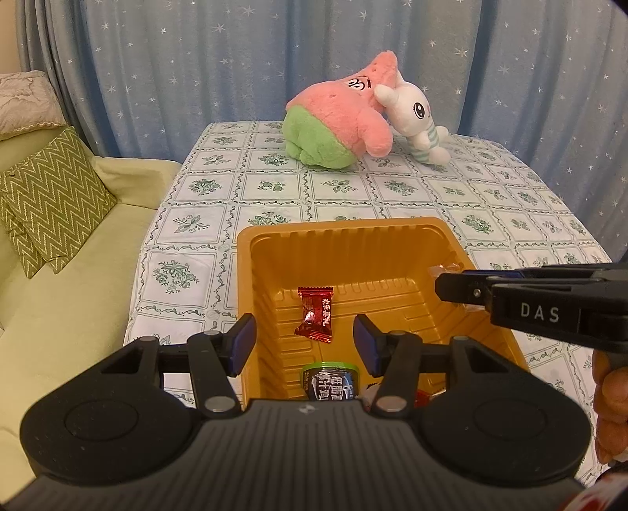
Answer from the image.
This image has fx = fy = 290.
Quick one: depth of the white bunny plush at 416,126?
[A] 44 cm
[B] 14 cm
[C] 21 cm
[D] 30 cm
[A] 44 cm
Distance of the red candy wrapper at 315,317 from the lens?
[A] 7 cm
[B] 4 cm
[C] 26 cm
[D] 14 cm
[C] 26 cm
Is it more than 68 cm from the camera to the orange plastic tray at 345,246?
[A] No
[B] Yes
[A] No
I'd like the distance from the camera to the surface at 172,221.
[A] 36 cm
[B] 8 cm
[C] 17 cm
[A] 36 cm
